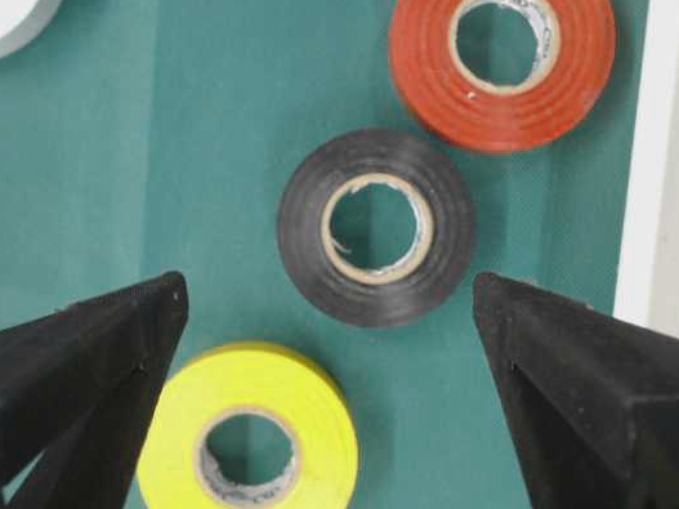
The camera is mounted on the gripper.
Compare the depth of the point at [56, 398] and the yellow roll seen at [248, 441]. Which is farther?
yellow roll seen at [248, 441]
Compare the depth of the point at [1, 447] and the point at [312, 355]. Which is farther?
point at [312, 355]
What distance is the black roll seen at [375, 228] from the camera at? Use cm.
28.8
Find the depth of the point at [134, 139]. Use cm.
28.3
Depth of the point at [258, 312] from the viewer? Use cm.
29.1
